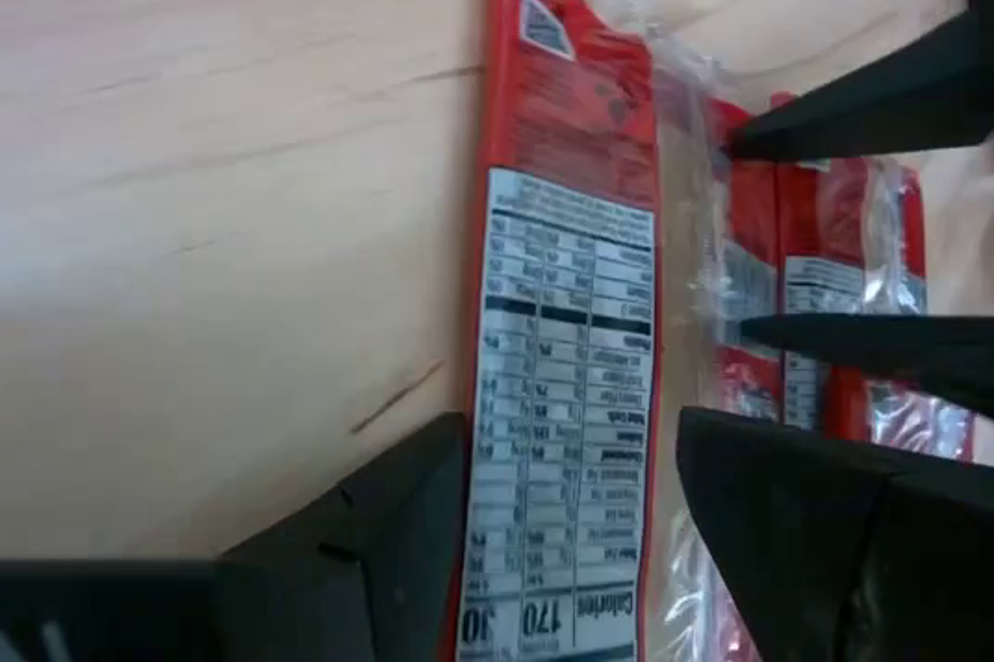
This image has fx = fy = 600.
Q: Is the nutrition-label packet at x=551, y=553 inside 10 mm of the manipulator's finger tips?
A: no
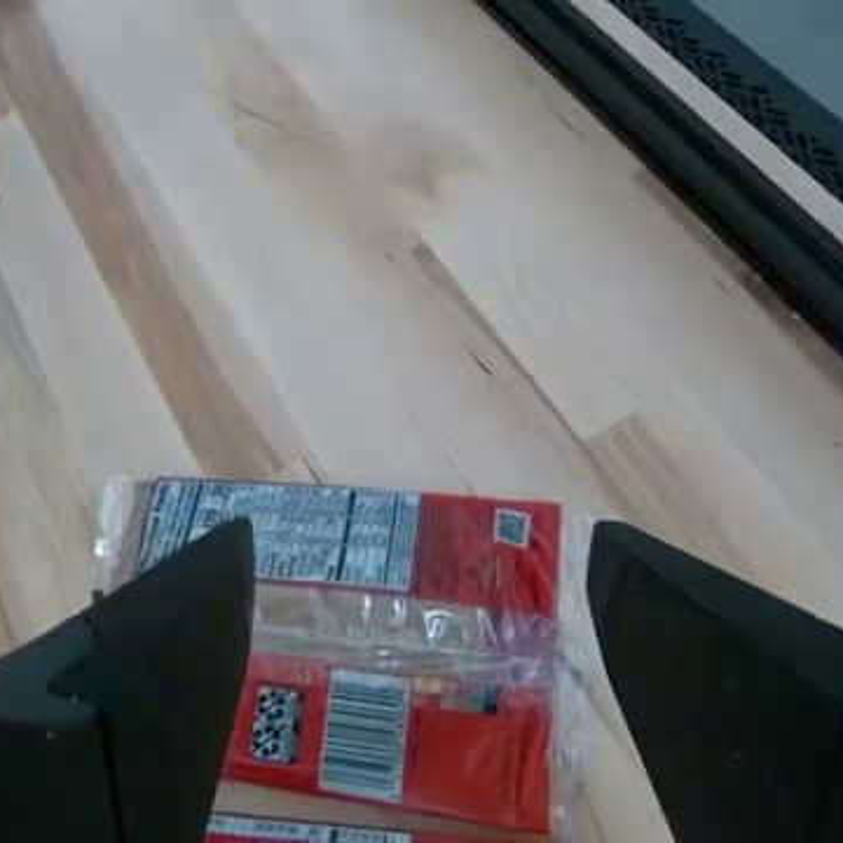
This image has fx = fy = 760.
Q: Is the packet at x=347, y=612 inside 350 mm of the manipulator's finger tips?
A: yes
